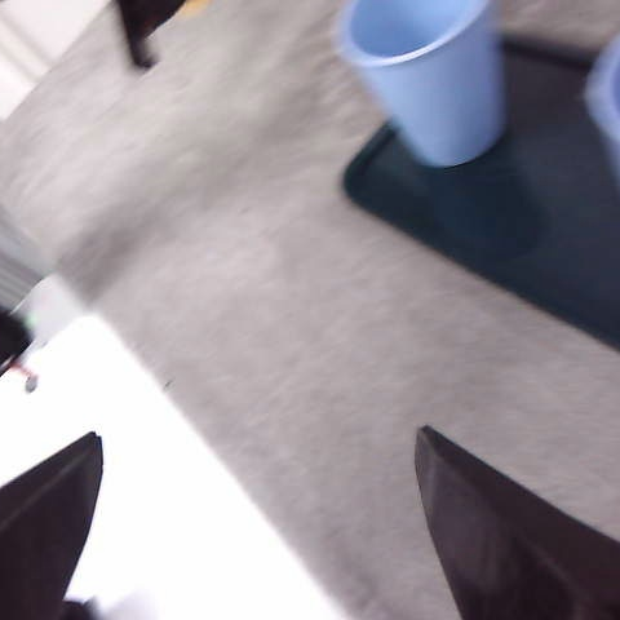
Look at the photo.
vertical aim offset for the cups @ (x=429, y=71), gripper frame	7.7 centimetres up
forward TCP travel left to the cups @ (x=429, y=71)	23.0 centimetres
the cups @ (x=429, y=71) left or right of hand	right
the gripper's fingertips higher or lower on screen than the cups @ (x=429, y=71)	lower
